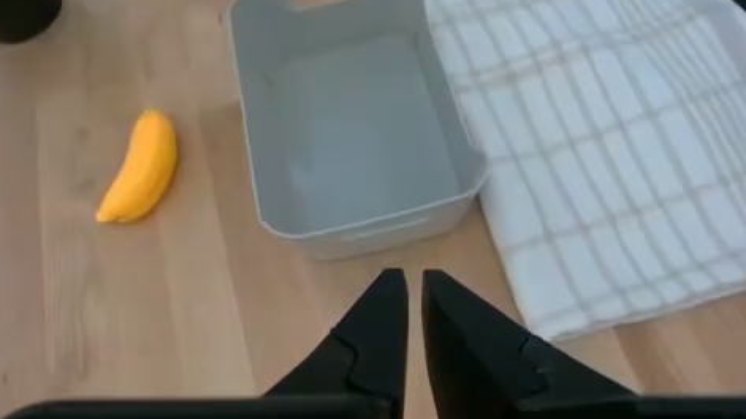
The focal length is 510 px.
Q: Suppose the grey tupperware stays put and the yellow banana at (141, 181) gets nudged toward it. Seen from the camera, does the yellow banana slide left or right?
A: right
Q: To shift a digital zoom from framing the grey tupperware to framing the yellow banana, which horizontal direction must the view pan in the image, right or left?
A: left
